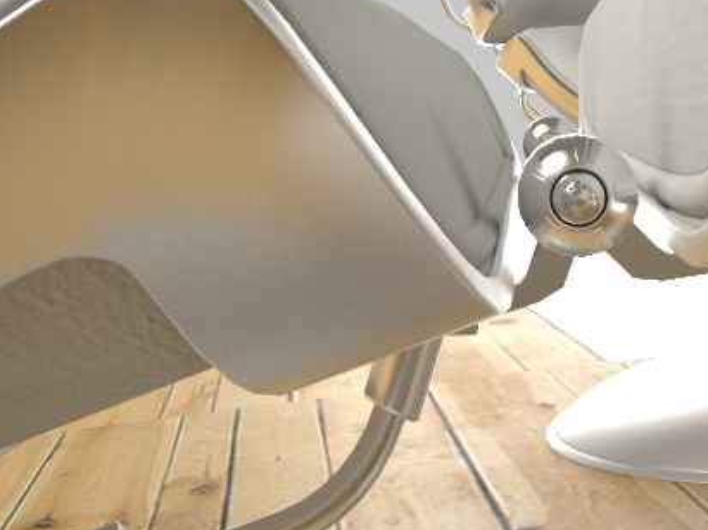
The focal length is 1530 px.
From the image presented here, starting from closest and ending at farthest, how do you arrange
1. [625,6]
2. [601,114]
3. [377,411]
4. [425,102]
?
1. [377,411]
2. [425,102]
3. [625,6]
4. [601,114]

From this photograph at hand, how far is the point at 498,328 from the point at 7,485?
866 mm

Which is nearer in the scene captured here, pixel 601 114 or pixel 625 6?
pixel 625 6

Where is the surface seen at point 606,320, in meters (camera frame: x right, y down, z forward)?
(0.37, 0.08, 2.22)

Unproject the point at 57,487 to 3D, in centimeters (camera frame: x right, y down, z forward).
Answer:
(-28, 21, 157)

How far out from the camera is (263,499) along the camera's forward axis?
4.64 feet

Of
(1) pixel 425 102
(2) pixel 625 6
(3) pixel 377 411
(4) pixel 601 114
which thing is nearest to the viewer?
(3) pixel 377 411

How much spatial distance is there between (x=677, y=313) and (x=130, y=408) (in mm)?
784

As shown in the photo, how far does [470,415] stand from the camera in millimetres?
1671

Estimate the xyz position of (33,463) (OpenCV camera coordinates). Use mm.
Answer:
(-334, 205, 1702)

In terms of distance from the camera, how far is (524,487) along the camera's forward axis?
1338 mm

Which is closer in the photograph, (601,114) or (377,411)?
(377,411)

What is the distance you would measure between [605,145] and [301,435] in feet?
4.74

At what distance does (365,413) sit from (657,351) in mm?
404

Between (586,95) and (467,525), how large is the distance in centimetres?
71

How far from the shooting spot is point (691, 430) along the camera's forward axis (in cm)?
133

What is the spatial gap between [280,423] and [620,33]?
1406 millimetres

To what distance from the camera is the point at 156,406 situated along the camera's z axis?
1.96 metres

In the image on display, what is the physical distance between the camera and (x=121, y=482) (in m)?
1.56

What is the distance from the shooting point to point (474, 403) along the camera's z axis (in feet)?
5.69

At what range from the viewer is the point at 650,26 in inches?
11.1

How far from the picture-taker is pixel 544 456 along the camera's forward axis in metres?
1.44
